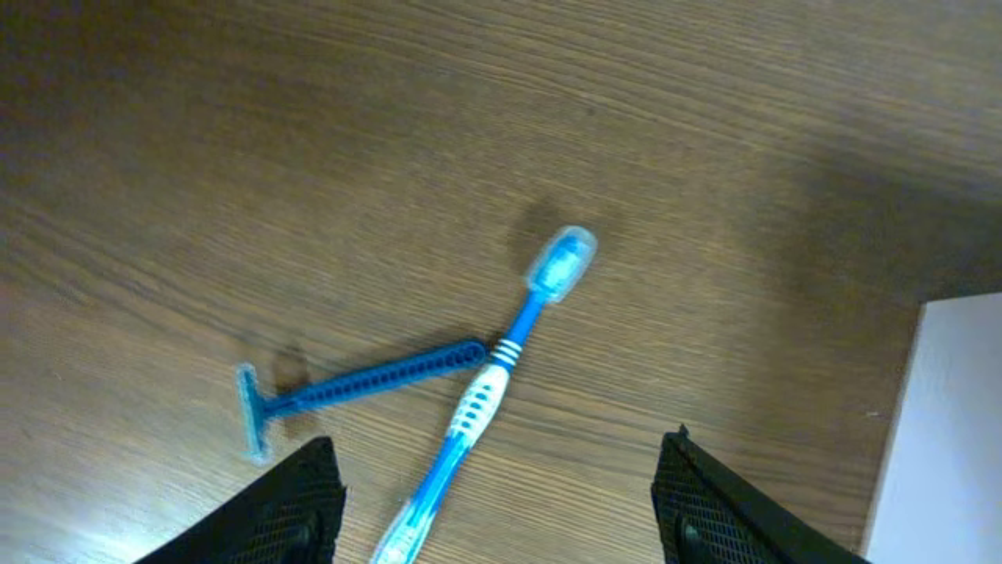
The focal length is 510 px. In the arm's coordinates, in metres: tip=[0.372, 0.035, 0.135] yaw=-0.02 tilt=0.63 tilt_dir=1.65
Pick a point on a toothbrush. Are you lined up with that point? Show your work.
Toothbrush: at (498, 376)
Where the gripper would land if lowered straight down: (519, 406)
Offset right in the image: about -0.009 m
Offset up in the image: about 0.014 m
Image right, in the arm's axes = (cos(yaw), sin(yaw)) = (cos(-0.02), sin(-0.02)) = (1.000, -0.020)
Image up, in the arm's axes = (-sin(yaw), cos(yaw)) = (0.020, 1.000)
Move = offset right * image right + offset up * image up = -0.009 * (1.000, -0.020) + 0.014 * (0.020, 1.000) = (-0.009, 0.014) m
Target = tip + move = (0.372, 0.035) + (-0.009, 0.014) = (0.363, 0.049) m
Length of the move = sqrt((-0.009)^2 + 0.014^2) = 0.017 m
Lined up (within 0.02 m)? 0.017 < 0.02, so yes
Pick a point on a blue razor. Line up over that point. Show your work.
Blue razor: at (368, 381)
Where the gripper would land if lowered straight down: (519, 406)
Offset right in the image: about -0.071 m
Offset up in the image: about 0.012 m
Image right, in the arm's axes = (cos(yaw), sin(yaw)) = (cos(-0.02), sin(-0.02)) = (1.000, -0.020)
Image up, in the arm's axes = (-sin(yaw), cos(yaw)) = (0.020, 1.000)
Move = offset right * image right + offset up * image up = -0.071 * (1.000, -0.020) + 0.012 * (0.020, 1.000) = (-0.071, 0.013) m
Target = tip + move = (0.372, 0.035) + (-0.071, 0.013) = (0.301, 0.048) m
Length of the move = sqrt((-0.071)^2 + 0.013^2) = 0.072 m
Lined up before moving (within 0.02 m)? 0.072 >= 0.02, so no
